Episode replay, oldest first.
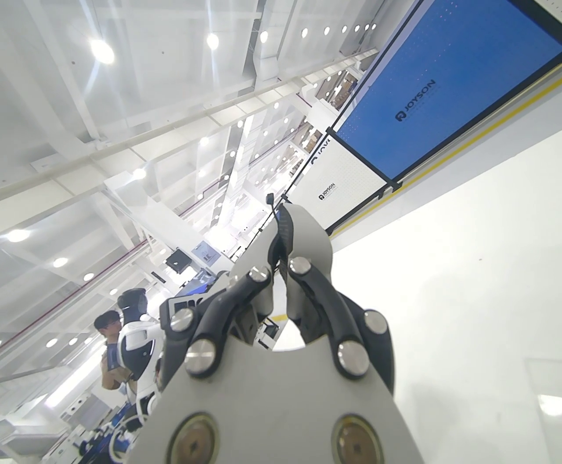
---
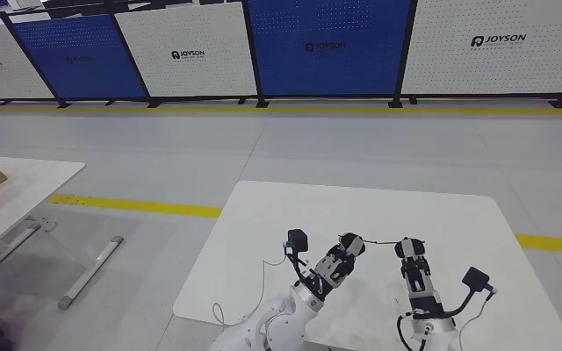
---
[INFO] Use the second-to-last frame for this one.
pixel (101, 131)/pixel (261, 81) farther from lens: Pixel (261, 81)
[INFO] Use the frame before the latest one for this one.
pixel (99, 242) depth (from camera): 5.6 m
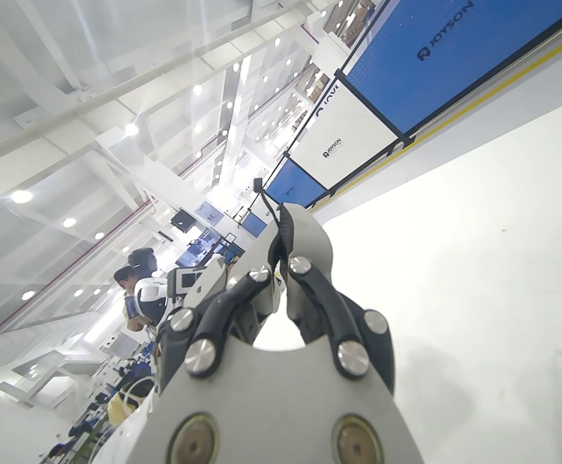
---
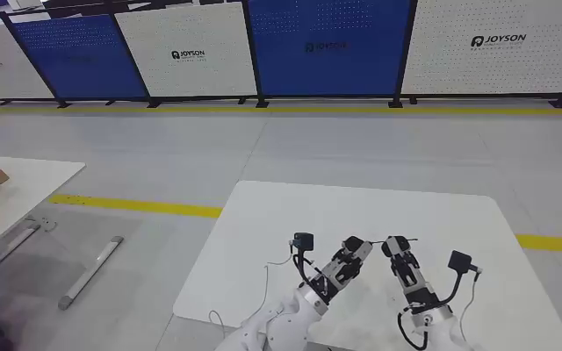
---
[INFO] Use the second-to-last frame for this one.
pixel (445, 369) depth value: 0.2 m
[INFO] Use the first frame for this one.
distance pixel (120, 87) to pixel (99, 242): 4.3 m
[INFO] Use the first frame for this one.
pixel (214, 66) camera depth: 5.0 m
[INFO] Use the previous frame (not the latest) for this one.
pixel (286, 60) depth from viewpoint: 6.7 m
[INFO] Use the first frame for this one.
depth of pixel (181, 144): 5.2 m
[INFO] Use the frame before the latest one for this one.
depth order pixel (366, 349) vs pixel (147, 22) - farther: Pixel (147, 22)
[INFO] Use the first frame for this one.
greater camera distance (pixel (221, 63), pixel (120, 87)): Pixel (221, 63)
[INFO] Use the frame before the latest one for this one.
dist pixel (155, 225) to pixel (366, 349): 8.9 m
